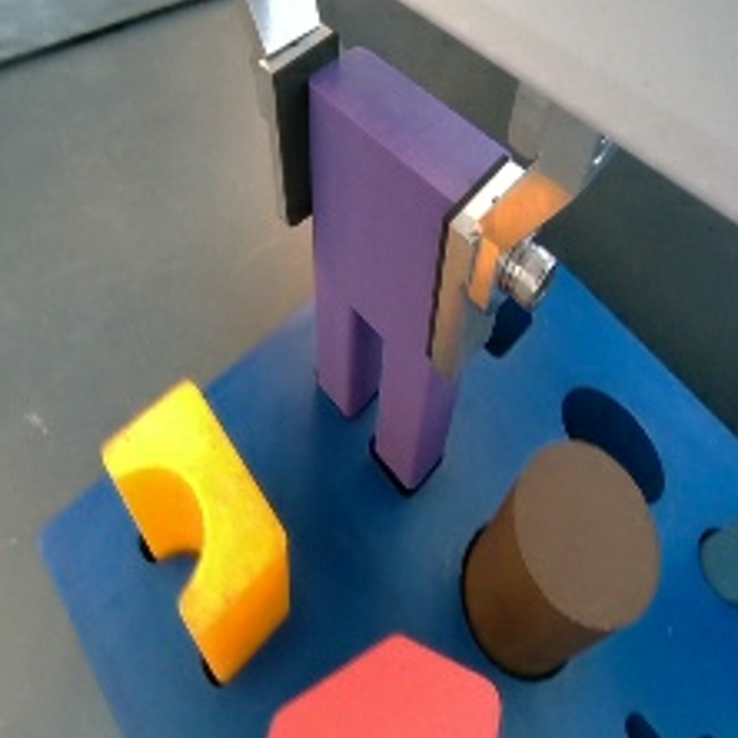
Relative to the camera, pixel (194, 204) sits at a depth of 31cm.
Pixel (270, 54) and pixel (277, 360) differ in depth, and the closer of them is pixel (270, 54).
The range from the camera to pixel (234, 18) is 39cm.
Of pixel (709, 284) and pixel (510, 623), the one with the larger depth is pixel (709, 284).
